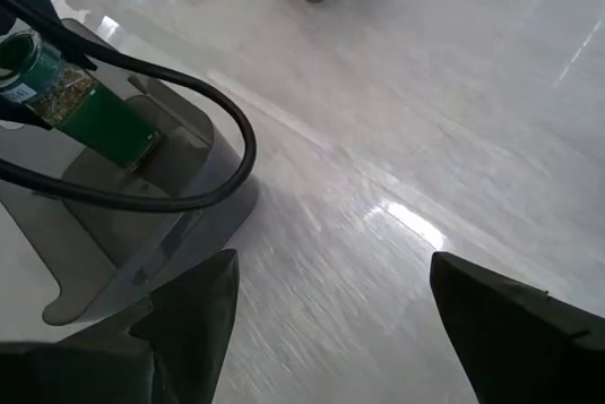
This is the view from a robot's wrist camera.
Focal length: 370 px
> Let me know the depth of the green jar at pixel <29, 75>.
Approximately 211mm.
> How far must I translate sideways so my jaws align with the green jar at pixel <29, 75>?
Estimate: 167mm left.
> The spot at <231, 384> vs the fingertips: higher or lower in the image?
The spot at <231, 384> is lower in the image.
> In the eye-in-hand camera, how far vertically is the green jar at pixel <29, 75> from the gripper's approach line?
It's 51mm up.
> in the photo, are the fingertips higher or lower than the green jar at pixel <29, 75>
The fingertips are lower in the photo.
